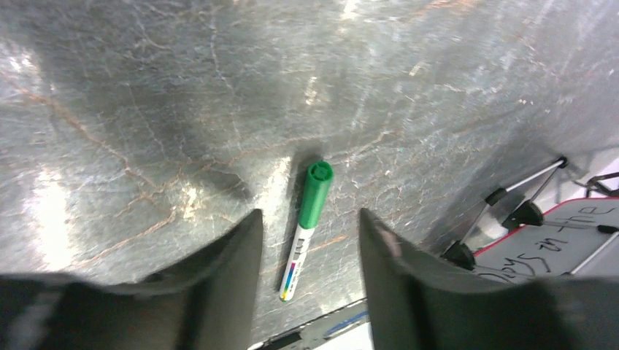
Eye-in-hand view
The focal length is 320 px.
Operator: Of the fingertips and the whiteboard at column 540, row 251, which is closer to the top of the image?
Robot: The fingertips are nearer the top of the image than the whiteboard at column 540, row 251.
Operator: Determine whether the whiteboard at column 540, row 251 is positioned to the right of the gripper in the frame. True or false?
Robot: true
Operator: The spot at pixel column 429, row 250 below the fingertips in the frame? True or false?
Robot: True.
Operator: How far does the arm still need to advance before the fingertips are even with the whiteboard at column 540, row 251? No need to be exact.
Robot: The whiteboard at column 540, row 251 is 4 in ahead.
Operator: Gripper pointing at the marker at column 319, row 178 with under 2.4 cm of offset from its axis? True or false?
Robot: true
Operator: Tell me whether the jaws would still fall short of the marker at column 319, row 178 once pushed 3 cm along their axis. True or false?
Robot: false
